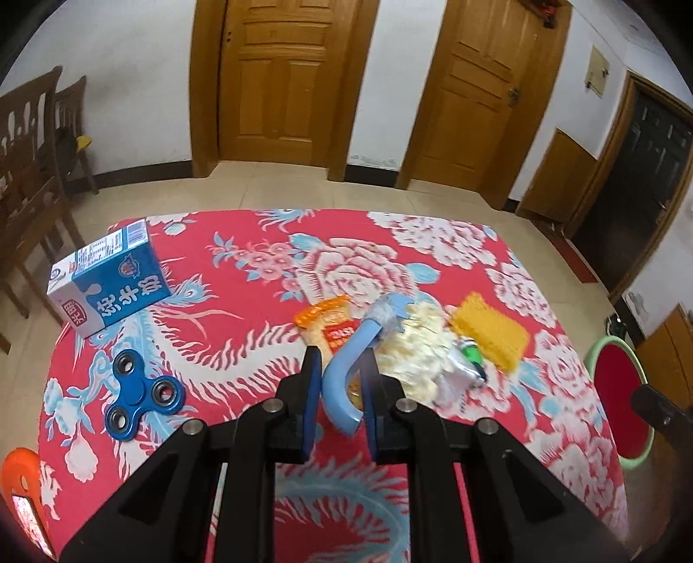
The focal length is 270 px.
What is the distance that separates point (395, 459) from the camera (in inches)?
2.49

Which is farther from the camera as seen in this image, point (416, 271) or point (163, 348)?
point (416, 271)

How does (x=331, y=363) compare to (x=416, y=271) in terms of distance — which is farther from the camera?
(x=416, y=271)

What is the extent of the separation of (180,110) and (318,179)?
3.304ft

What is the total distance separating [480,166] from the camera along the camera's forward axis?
1.83m

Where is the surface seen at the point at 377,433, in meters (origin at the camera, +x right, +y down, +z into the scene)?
(0.010, 0.042, 0.068)

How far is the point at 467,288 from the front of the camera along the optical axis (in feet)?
0.90

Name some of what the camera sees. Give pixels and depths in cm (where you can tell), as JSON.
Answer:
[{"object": "orange snack wrapper", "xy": [329, 321], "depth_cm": 19.4}, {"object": "red flowered desk", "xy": [243, 277], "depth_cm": 23.3}, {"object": "crumpled cream paper wad", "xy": [416, 342], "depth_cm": 14.9}, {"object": "blue milk carton", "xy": [111, 277]}, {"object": "yellow sponge", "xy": [492, 336], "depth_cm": 21.1}, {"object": "blue fidget spinner", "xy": [141, 392], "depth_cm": 13.3}]

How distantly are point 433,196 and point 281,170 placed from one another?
1065 mm

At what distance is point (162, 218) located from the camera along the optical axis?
275 millimetres

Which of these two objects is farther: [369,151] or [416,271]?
[369,151]

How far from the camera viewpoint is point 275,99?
1.36 meters

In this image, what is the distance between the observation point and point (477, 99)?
1.39 m

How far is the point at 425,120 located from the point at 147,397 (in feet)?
5.77

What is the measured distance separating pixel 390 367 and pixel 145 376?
174 millimetres

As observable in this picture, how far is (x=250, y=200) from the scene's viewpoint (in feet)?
4.35

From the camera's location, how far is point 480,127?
1.56 metres

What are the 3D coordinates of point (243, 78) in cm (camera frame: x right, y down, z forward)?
(-63.7, -132.2, 121.6)
